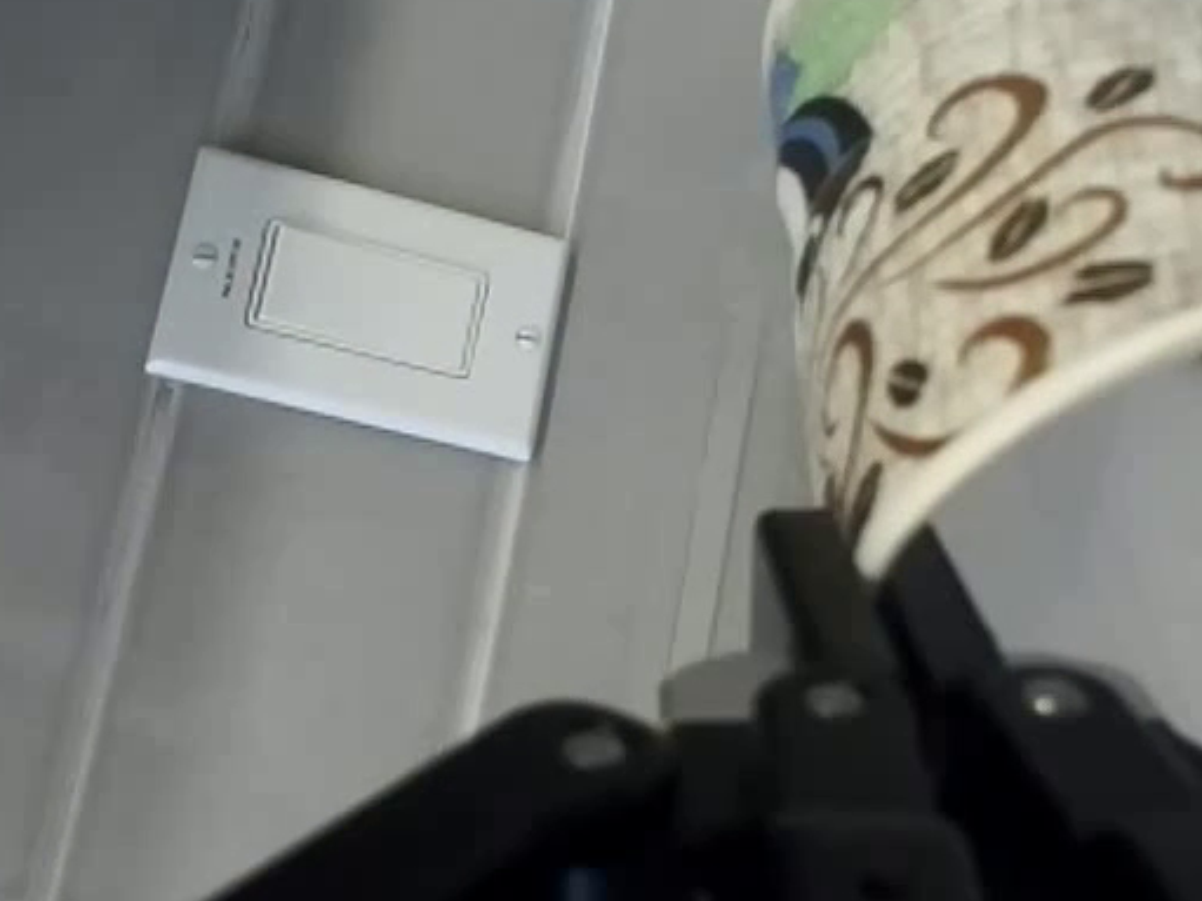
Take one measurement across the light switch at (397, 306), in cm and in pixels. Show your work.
Physical span ~ 6.7 cm
Edge pixels: (260, 272), (477, 326)
Apparent span = sqrt((477 - 260)**2 + (326 - 272)**2) = 224 px
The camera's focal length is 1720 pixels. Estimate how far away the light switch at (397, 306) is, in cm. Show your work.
Depth = focal length * physical span / apparent span = 1720 * 6.7 / 224 = 51.4 cm
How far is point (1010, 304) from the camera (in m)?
0.151
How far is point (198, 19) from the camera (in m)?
0.535
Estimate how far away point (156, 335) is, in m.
0.503
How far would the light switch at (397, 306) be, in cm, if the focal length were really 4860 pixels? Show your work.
Depth = focal length * physical span / apparent span = 4860 * 6.7 / 224 = 145.4 cm
